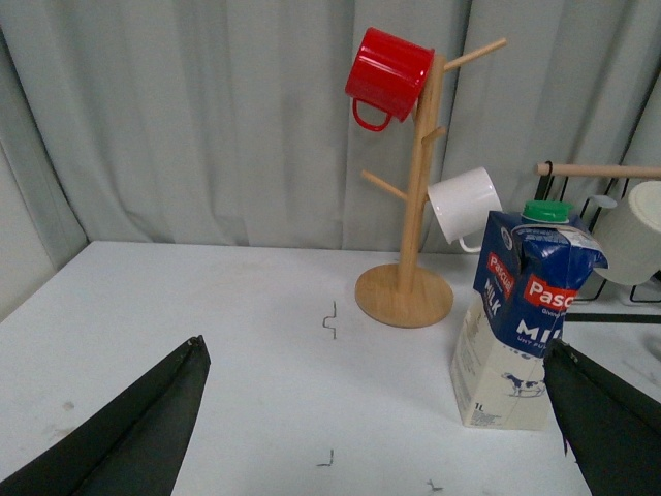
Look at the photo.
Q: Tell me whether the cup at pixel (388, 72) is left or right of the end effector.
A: I'm going with right.
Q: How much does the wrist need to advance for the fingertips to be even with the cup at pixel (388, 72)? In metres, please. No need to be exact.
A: I'd say 0.32 metres.
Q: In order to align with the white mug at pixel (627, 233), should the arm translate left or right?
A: right
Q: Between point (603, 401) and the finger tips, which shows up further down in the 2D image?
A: Point (603, 401) is further down in the 2D image.
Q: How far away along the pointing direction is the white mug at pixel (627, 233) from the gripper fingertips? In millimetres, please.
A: Around 304 millimetres forward.
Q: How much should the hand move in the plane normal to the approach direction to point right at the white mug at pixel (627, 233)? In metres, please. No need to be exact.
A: Shift 0.30 metres right and 0.13 metres down.
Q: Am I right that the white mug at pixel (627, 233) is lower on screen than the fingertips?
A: No.
